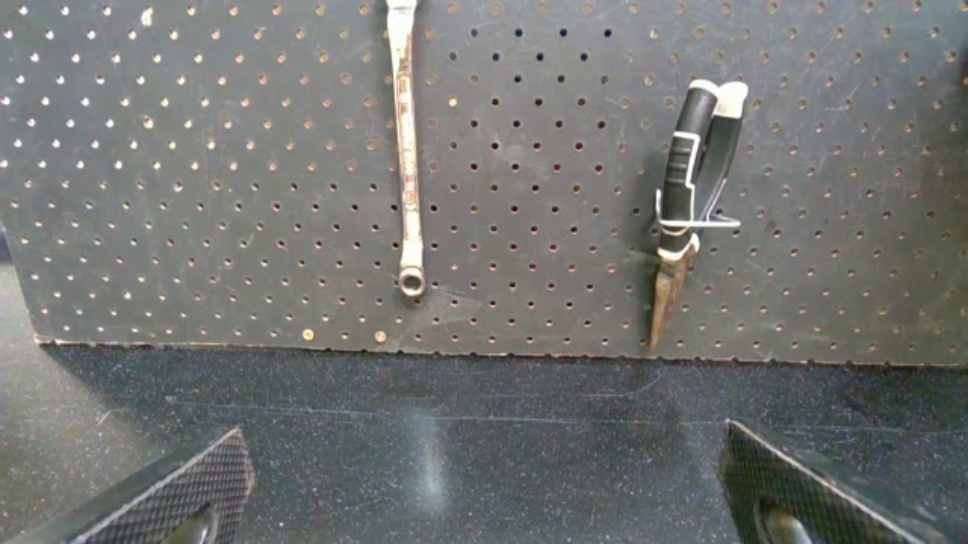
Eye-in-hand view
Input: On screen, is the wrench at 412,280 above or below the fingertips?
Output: above
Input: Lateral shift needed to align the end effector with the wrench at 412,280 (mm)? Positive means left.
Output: +57
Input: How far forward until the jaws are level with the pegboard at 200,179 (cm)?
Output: 23.4
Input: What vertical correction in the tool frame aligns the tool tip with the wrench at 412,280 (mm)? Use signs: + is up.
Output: -80
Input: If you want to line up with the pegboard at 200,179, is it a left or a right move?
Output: left
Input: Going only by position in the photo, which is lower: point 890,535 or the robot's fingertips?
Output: point 890,535
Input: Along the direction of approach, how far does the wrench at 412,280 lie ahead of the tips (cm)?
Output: 22.4
